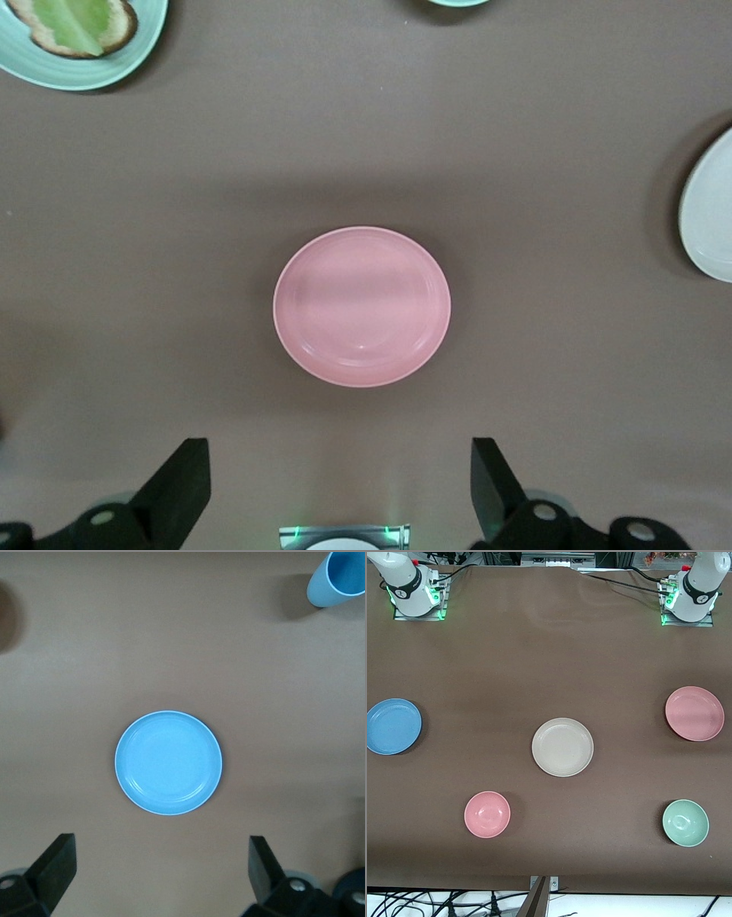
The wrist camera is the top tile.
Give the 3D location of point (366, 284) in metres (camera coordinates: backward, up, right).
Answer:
(-0.507, -0.004, -0.003)

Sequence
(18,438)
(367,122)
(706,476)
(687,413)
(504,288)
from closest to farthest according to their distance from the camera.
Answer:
(367,122), (504,288), (18,438), (687,413), (706,476)

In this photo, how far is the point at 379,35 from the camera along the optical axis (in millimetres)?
414

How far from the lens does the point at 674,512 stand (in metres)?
0.679

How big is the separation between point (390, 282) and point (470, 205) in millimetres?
121

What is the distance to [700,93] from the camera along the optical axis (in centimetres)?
44.7

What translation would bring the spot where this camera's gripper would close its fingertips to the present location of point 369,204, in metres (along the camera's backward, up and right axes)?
(-0.310, 0.143, 0.011)

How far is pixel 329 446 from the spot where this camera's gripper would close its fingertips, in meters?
0.464

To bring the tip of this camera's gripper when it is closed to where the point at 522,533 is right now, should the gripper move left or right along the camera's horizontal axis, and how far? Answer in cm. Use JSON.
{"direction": "right", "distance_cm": 4.4}

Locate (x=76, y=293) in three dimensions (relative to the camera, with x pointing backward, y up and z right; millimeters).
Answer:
(-495, -14, -329)

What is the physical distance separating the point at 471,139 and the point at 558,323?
251 mm

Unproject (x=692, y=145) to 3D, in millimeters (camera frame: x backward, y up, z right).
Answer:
(-467, 143, 343)

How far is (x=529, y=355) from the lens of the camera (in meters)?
0.557

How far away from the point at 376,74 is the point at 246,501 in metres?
0.578

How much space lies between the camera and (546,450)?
2.026ft

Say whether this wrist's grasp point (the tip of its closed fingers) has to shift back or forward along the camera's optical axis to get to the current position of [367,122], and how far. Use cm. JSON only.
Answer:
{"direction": "forward", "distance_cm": 27.8}

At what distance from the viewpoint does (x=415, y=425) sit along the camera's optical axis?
1.934 feet

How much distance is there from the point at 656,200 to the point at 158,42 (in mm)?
537

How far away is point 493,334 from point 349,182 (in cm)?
25.3

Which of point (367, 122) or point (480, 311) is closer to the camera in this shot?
point (367, 122)

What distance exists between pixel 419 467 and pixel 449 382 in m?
0.143

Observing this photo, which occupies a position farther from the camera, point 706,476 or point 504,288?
point 706,476

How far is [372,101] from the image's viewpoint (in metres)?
0.436

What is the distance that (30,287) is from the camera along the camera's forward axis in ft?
1.605

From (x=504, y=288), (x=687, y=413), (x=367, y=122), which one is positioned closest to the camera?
(x=367, y=122)

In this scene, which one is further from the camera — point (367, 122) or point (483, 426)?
point (483, 426)

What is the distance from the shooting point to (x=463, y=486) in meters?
0.634
